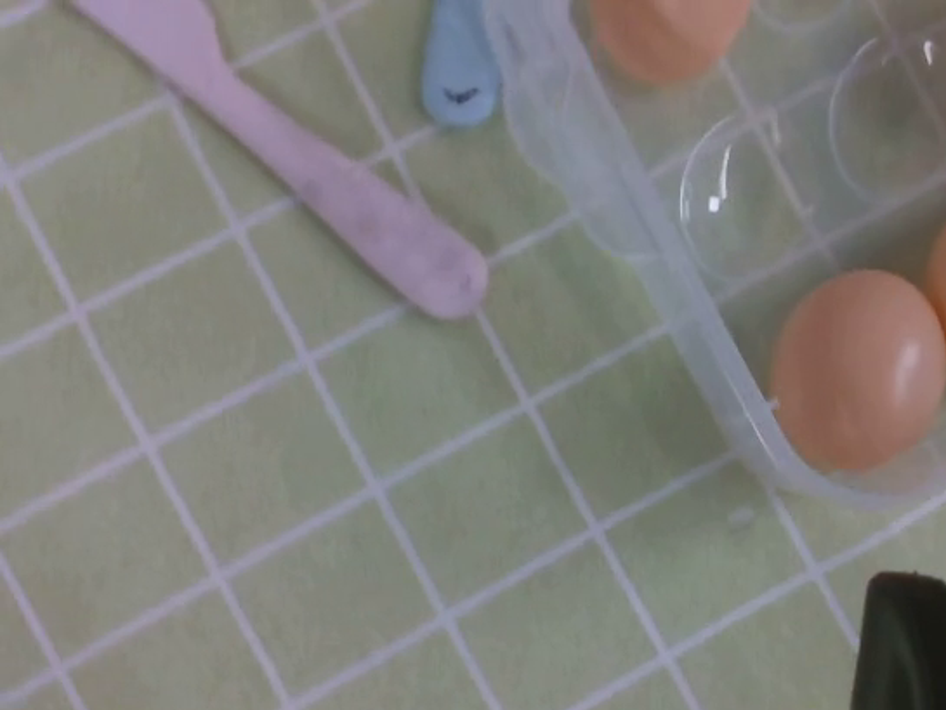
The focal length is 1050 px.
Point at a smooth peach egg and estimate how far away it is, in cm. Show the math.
Pixel: (662, 42)
Opposite edges: (599, 42), (731, 42)
Apparent size = 731 − 599 = 132 px
Actual size ≈ 3.8 cm
Depth = focal length × actual size ÷ apparent size = 1050 × 3.8 ÷ 132 = 30.2 cm
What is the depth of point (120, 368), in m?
0.310
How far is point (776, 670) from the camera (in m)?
0.307
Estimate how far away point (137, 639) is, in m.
0.305
